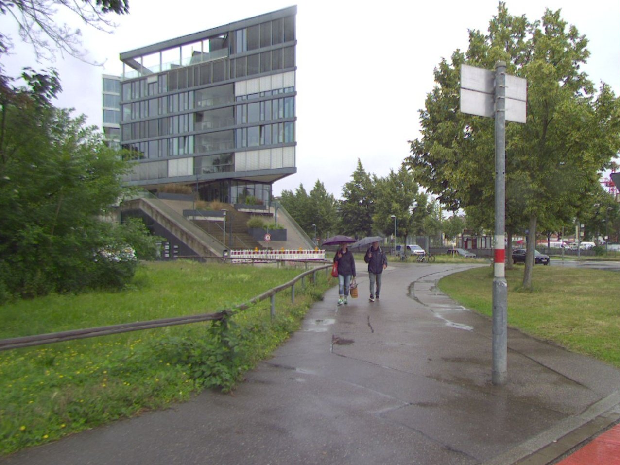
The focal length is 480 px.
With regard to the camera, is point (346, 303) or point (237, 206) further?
point (237, 206)

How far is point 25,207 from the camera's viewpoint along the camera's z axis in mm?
18450

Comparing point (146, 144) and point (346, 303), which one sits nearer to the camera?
point (346, 303)

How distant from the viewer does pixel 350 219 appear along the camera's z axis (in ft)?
225

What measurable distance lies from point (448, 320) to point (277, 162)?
169ft

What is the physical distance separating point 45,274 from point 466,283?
48.5 feet

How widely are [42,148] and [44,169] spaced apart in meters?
1.38

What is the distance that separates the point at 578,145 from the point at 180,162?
60872 mm

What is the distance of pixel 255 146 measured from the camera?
61259 millimetres

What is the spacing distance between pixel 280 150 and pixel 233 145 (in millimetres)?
7393

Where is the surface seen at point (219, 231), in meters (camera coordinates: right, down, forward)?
(-8.63, -0.05, 47.63)

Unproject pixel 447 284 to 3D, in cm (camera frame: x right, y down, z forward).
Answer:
(516, 190, 1770)

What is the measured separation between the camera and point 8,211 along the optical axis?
16.5m

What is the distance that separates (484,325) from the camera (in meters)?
8.79

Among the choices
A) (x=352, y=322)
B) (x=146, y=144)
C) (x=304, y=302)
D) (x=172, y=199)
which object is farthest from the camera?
(x=146, y=144)

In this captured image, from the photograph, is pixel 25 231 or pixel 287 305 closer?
pixel 287 305

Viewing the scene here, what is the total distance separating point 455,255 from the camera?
5083cm

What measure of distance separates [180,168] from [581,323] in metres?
64.4

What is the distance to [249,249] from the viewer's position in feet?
142

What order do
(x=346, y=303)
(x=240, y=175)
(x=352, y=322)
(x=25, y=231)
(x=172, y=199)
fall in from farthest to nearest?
1. (x=240, y=175)
2. (x=172, y=199)
3. (x=25, y=231)
4. (x=346, y=303)
5. (x=352, y=322)

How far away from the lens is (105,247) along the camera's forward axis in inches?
638

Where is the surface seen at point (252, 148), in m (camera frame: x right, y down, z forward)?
(-7.00, -10.00, 61.37)

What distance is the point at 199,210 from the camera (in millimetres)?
50642
